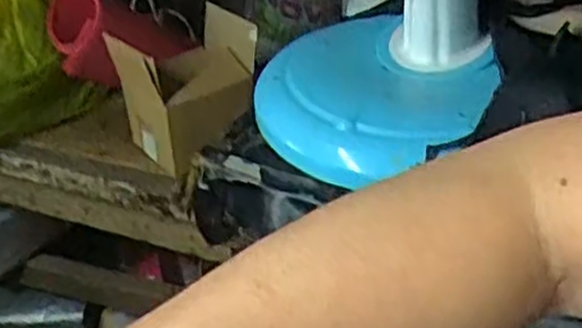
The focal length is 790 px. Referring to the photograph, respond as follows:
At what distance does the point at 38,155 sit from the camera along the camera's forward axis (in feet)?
3.710

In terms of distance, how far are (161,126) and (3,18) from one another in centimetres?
28.9

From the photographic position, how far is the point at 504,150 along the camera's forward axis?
0.313 metres

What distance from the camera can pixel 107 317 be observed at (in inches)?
50.56

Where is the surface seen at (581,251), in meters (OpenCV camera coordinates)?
(0.103, 0.031, 0.283)

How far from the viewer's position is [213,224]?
740mm

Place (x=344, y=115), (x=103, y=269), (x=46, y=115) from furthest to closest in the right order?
(x=103, y=269) > (x=46, y=115) > (x=344, y=115)

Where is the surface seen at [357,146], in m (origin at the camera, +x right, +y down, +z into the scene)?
(0.056, -0.015, 0.666)

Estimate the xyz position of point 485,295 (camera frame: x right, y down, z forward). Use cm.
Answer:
(7.2, 4.9, 29.8)

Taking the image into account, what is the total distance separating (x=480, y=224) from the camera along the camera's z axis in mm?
297

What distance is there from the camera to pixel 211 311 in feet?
1.005

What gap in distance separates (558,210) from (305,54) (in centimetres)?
53.7

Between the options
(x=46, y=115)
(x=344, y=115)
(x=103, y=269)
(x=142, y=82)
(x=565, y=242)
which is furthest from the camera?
(x=103, y=269)

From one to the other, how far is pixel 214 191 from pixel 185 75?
0.381 m

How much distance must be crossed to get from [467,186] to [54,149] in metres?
0.906

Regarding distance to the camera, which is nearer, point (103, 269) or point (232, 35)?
point (232, 35)

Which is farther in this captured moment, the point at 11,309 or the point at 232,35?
the point at 11,309

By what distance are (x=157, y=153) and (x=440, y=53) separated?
40.8 centimetres

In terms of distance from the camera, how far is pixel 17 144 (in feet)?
3.745

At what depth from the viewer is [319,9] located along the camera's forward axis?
226.7 centimetres

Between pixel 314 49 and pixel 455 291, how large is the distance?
0.547m

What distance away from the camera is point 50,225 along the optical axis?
49.02 inches

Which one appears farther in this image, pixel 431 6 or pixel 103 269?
pixel 103 269
